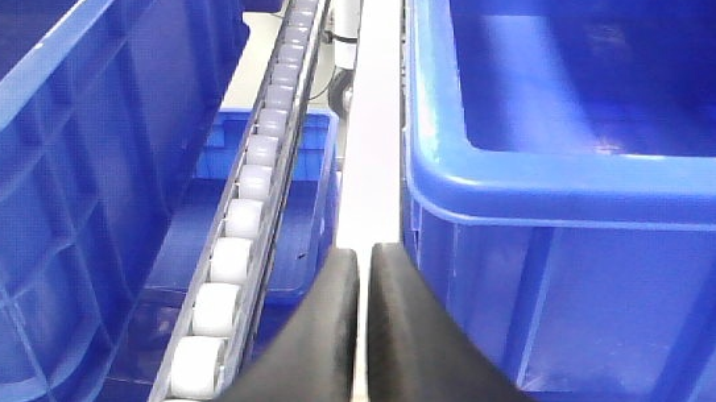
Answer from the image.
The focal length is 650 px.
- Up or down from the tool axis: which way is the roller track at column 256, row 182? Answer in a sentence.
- Move the gripper down.
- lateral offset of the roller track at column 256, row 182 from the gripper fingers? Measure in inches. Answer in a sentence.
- It comes to 2.5 inches to the left.
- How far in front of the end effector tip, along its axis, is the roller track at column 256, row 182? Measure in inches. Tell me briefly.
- About 10.1 inches, forward only.
